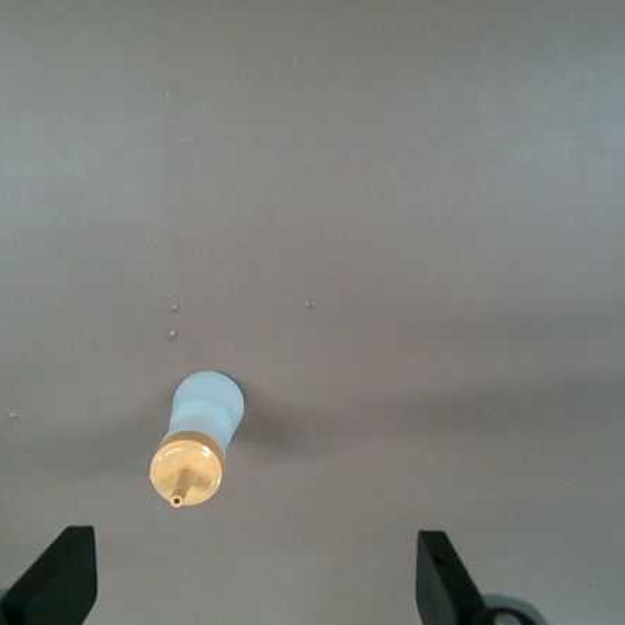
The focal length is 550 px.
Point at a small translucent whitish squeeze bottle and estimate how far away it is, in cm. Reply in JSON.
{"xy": [187, 464], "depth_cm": 39.8}
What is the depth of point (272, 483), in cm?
57.8
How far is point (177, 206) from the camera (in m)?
0.52
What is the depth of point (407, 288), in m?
0.54
